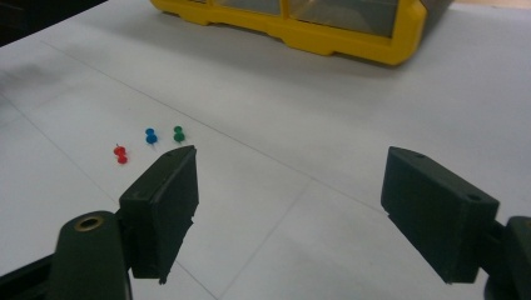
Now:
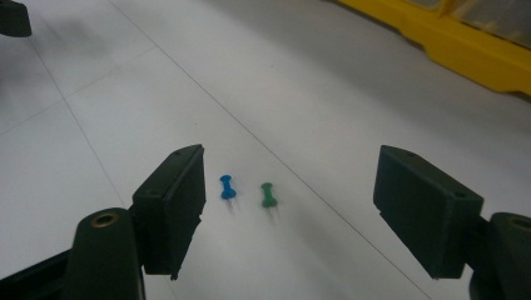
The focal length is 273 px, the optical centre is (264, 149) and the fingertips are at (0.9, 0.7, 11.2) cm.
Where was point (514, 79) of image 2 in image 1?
[330, 44]
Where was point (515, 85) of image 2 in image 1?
[332, 48]
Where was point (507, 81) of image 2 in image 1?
[329, 47]
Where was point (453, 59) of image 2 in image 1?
[300, 42]
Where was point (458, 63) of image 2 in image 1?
[303, 44]
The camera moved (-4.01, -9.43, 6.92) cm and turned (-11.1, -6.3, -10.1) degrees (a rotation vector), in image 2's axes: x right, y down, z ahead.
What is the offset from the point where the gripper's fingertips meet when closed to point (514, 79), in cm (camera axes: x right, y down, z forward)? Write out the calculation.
Same point in image 1: (330, 44)
Lens distortion: small
With the camera's turn undone = (330, 44) rotated by (11.1, 6.3, 10.1) degrees = (396, -9)
Disparity in x = 396 − 514 = -118 px
Pixels from centre = 396 − 264 = 132 px
Depth = (focal length × move right − pixels from centre × move ahead) ÷ disparity = (273 × (-4.01) − 132 × 6.92) ÷ (-118) = (-1094.73 − 913.44) ÷ (-118) = -2008.17 ÷ (-118) = 17.0 cm
Right of the camera = (x − centre x) × depth ÷ focal length = (514 − 264) × 17.0 ÷ 273 = 15.6 cm
Down from the camera = (y − centre y) × depth ÷ focal length = (79 − 149) × 17.0 ÷ 273 = -4.4 cm
Offset = (right, down, depth) − fingertips = (15.6, -4.4, 17.0) − (0.9, 0.7, 11.2) = (14.7, -5.1, 5.8) cm
Would closing now pinch that exact spot? no
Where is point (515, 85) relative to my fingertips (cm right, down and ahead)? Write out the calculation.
Same point in image 1: (332, 48)
Lens distortion: small
With the camera's turn undone = (332, 48) rotated by (11.1, 6.3, 10.1) degrees = (398, -4)
Disparity in x = 398 − 515 = -117 px
Pixels from centre = 398 − 264 = 134 px
Depth = (focal length × move right − pixels from centre × move ahead) ÷ disparity = (273 × (-4.01) − 134 × 6.92) ÷ (-117) = (-1094.73 − 927.28) ÷ (-117) = -2022.01 ÷ (-117) = 17.3 cm
Right of the camera = (x − centre x) × depth ÷ focal length = (515 − 264) × 17.3 ÷ 273 = 15.9 cm
Down from the camera = (y − centre y) × depth ÷ focal length = (85 − 149) × 17.3 ÷ 273 = -4.1 cm
Offset = (right, down, depth) − fingertips = (15.9, -4.1, 17.3) − (0.9, 0.7, 11.2) = (15.0, -4.8, 6.1) cm
Would closing now pinch that exact spot? no
